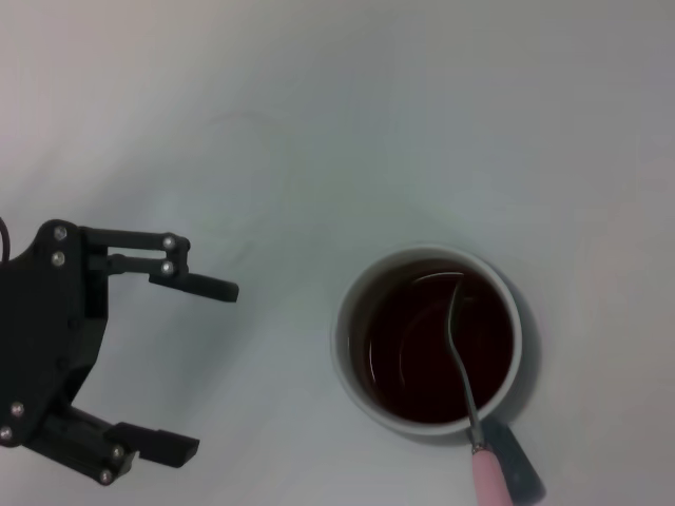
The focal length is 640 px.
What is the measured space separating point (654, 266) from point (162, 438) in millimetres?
247

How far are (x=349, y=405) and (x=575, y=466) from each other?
0.385 feet

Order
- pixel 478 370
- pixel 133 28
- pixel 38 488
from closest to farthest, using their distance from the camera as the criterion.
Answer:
1. pixel 478 370
2. pixel 38 488
3. pixel 133 28

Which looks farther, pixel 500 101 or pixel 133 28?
pixel 133 28

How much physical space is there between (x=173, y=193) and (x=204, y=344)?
10.1 cm

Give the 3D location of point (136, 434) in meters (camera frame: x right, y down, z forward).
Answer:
(-0.077, 0.067, 0.238)

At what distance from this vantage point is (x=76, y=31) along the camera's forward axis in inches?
18.42

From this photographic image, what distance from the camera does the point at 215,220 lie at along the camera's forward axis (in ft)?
1.313

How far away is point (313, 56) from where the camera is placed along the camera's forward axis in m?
0.408

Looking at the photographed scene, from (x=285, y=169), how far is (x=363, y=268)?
0.095 meters

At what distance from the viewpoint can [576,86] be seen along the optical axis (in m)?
0.357

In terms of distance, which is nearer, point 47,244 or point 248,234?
point 47,244

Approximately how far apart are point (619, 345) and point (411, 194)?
0.444ft

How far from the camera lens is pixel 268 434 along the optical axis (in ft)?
1.180

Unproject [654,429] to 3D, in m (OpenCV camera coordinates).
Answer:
(0.148, 0.084, 0.308)

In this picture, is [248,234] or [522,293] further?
[248,234]

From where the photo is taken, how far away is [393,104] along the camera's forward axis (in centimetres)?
38.5

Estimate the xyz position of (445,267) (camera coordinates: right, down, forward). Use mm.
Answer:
(53, 7, 337)

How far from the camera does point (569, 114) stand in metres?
0.354

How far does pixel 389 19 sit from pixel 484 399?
0.775 feet

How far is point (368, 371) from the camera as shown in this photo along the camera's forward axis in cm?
33.9

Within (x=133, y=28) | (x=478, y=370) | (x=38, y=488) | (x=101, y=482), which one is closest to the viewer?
(x=101, y=482)

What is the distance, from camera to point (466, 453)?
32.9cm
